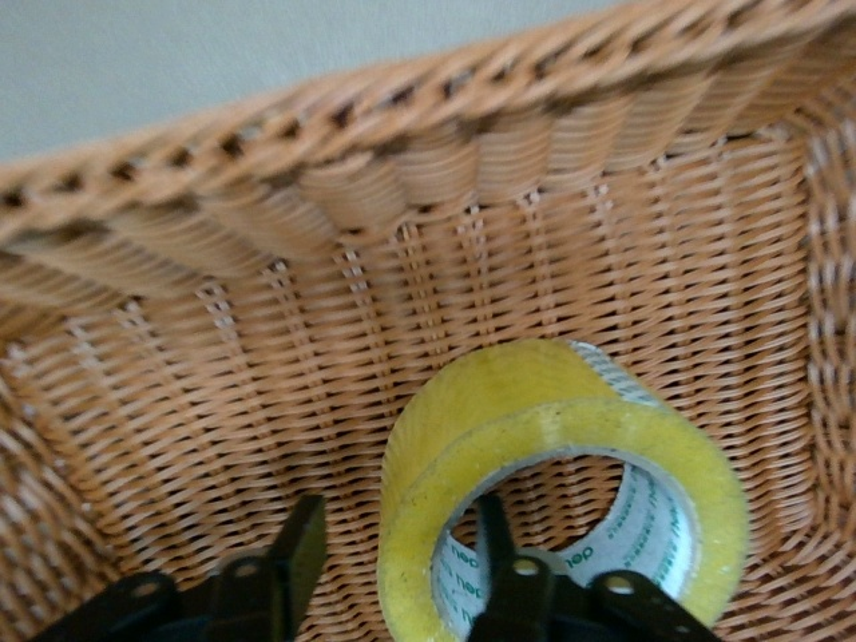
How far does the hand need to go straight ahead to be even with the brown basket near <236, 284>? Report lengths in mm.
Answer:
9 mm.
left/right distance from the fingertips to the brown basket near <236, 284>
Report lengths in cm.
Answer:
Left 5.3 cm.
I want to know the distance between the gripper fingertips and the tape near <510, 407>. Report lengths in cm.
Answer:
5.8 cm.
